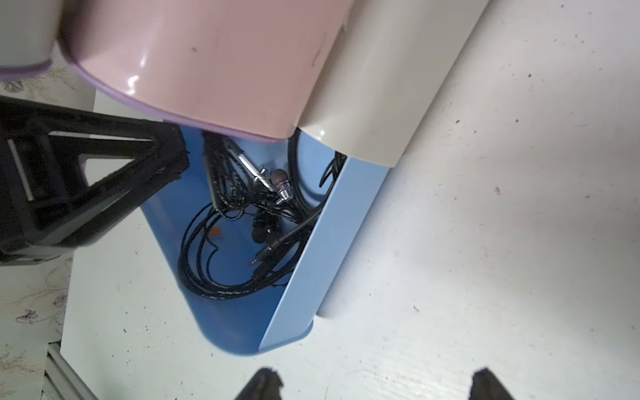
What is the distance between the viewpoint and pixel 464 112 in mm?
175

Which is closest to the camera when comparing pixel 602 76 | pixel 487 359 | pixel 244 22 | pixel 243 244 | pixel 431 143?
pixel 244 22

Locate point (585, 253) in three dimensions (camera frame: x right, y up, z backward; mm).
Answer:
(112, -21, -133)

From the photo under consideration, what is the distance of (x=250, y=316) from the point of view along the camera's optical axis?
0.207 meters

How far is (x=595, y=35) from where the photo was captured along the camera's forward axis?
0.443 feet

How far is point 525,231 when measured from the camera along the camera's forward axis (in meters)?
0.150

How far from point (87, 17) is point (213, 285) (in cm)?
14.9

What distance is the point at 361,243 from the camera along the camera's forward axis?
0.215 metres

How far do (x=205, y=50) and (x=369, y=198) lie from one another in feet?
0.369

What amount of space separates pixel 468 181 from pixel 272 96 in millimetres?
108

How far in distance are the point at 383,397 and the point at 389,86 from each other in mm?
157

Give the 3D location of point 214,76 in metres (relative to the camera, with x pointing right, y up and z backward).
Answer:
(-0.030, 0.034, -0.105)

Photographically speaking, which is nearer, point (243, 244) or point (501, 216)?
point (501, 216)

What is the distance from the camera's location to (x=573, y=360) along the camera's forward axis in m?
0.133

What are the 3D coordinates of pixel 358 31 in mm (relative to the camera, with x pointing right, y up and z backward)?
(16, 62, -133)

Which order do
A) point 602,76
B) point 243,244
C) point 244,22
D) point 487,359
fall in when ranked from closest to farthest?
1. point 244,22
2. point 602,76
3. point 487,359
4. point 243,244

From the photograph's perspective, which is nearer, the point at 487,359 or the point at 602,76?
the point at 602,76

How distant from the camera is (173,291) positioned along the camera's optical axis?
375mm

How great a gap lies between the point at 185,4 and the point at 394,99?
92mm

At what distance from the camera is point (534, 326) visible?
0.473ft

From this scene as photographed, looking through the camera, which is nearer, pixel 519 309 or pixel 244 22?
pixel 244 22

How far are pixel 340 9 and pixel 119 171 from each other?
16.2cm

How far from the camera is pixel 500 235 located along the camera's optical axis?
0.157 metres
